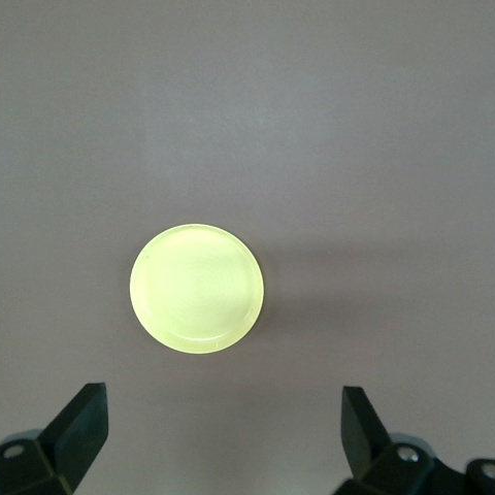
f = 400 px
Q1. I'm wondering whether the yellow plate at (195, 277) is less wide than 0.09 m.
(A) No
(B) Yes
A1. A

